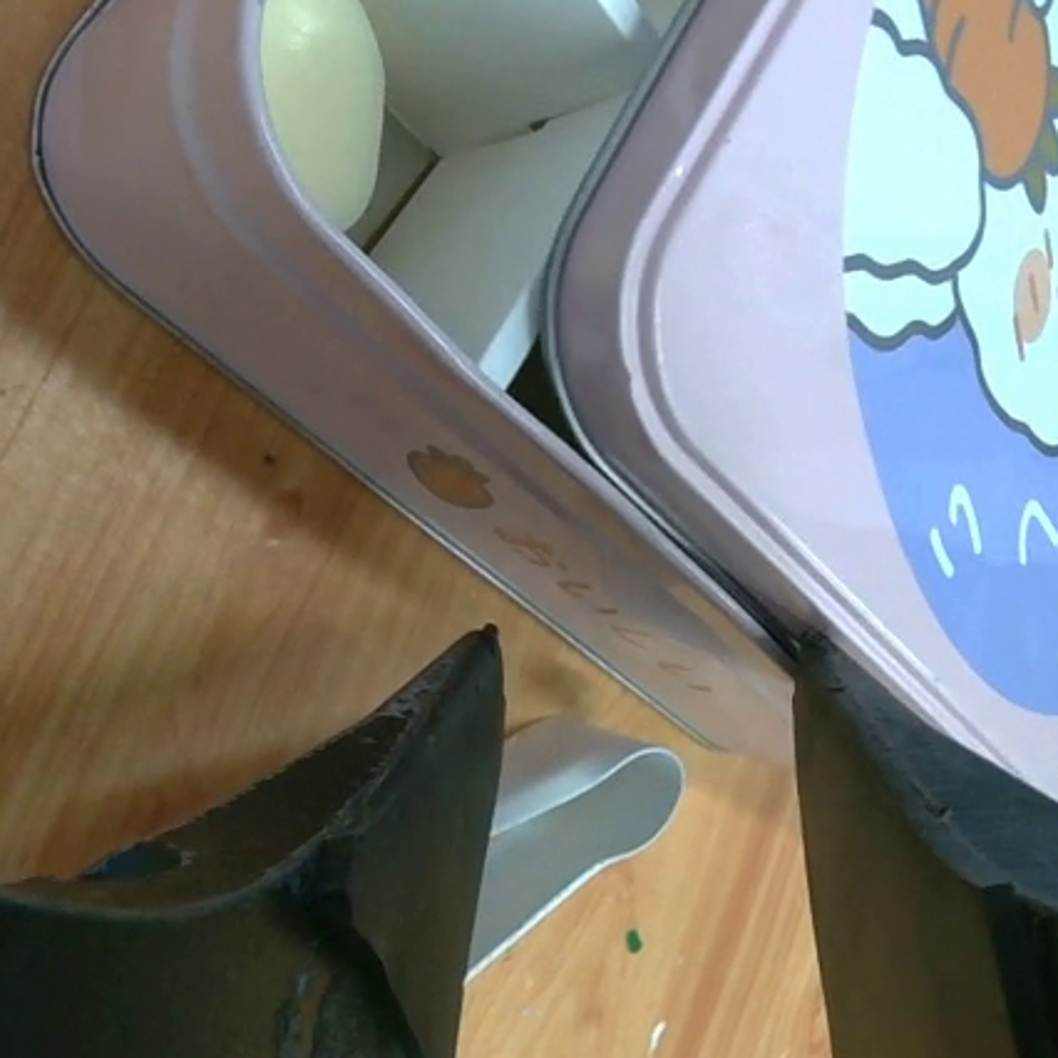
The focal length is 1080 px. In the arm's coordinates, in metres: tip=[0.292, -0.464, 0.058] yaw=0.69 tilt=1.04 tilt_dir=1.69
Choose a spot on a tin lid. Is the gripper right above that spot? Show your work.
Tin lid: at (912, 249)
Where the gripper would land: (471, 613)
Gap right in the image ≈ 0.031 m
Gap up in the image ≈ 0.057 m
Image right, in the arm's axes = (cos(yaw), sin(yaw)) = (cos(0.69), sin(0.69)) = (0.771, 0.637)
Image up, in the arm's axes = (-sin(yaw), cos(yaw)) = (-0.637, 0.771)
Move = gap right · image right + gap up · image up = 0.031 · (0.771, 0.637) + 0.057 · (-0.637, 0.771) = (-0.012, 0.064) m
Target = tip + move = (0.292, -0.464) + (-0.012, 0.064) = (0.280, -0.400) m
Distance to move = √((-0.012)² + 0.064²) = 0.065 m
Lined up (within 0.02 m)? 0.065 ≥ 0.02, so no
